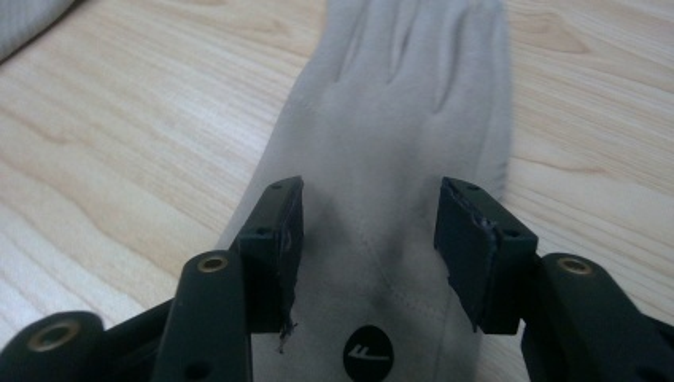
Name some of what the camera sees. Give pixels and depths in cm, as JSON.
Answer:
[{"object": "small black logo", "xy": [369, 354], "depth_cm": 8.8}]

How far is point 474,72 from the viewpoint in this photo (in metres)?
0.140

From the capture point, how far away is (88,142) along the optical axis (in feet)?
0.433

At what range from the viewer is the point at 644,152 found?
13.9cm

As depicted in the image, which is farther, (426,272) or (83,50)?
(83,50)

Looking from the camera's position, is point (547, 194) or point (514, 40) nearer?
point (547, 194)

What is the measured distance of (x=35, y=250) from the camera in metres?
0.114

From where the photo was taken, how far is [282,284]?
7.2 centimetres

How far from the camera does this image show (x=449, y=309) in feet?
0.295

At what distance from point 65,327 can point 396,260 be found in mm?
72

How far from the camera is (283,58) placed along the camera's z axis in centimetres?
15.4

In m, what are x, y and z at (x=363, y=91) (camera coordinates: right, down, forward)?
(0.010, -0.037, 0.130)

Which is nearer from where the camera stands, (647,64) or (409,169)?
(409,169)

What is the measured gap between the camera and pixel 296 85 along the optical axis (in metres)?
0.146

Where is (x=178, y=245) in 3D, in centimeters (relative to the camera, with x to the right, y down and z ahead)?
(-5.2, 1.8, 11.4)

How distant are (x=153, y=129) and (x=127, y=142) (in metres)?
0.010

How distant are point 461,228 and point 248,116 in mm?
95
